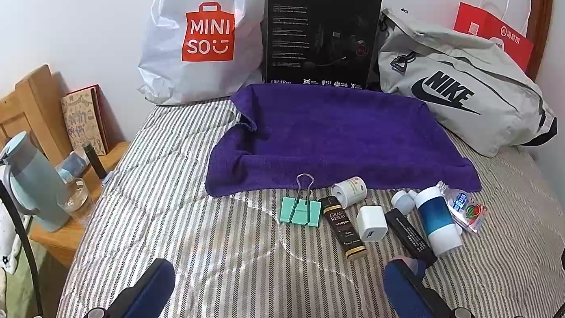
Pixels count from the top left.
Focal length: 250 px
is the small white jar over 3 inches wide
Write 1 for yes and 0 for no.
0
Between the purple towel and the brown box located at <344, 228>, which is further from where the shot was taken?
The purple towel.
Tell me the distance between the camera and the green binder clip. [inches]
10.3 inches.
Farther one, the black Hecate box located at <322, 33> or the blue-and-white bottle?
The black Hecate box.
